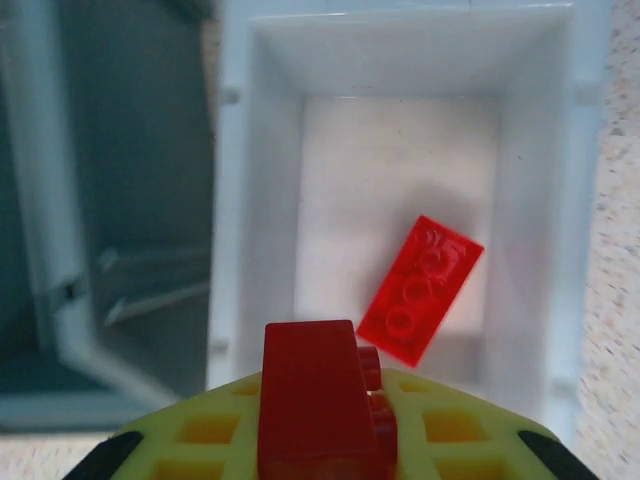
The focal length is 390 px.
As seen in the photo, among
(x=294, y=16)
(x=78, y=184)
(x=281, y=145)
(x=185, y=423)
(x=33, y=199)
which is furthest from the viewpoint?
(x=33, y=199)

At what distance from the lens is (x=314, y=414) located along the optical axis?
0.07 meters

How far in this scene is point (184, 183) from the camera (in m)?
0.17

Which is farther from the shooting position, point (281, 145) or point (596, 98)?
point (281, 145)

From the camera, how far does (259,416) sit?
0.213 feet

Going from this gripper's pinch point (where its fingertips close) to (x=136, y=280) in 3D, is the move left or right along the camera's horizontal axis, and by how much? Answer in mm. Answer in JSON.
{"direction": "left", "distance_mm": 59}

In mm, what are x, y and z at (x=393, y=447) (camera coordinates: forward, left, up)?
(63, -12, -33)

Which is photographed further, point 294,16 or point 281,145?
point 281,145

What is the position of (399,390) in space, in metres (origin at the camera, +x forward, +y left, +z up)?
(0.078, -0.016, -0.029)

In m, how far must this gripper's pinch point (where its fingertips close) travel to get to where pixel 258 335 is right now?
0.07

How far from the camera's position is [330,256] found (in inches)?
8.19

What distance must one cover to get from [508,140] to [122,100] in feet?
0.51

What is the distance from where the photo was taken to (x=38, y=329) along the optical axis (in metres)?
0.24

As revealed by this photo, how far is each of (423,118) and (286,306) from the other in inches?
4.61

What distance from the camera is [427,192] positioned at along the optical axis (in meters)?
0.20

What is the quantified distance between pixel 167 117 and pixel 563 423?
180 millimetres

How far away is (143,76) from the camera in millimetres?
146

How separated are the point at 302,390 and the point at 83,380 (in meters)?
0.17

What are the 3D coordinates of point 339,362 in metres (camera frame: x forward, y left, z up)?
(0.077, -0.004, -0.023)

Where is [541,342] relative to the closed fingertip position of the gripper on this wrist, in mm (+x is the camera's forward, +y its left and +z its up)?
(29, -68, 4)

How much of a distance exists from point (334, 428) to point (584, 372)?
0.589 ft

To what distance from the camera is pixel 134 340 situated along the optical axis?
120 mm

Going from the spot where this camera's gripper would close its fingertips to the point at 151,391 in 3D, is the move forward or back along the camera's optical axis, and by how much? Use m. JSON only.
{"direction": "forward", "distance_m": 0.036}

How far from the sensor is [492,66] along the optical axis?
149 millimetres

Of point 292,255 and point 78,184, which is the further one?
point 292,255

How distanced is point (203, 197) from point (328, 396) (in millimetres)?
140

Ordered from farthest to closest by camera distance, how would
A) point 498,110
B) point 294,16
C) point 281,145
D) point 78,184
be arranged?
point 498,110 → point 281,145 → point 294,16 → point 78,184
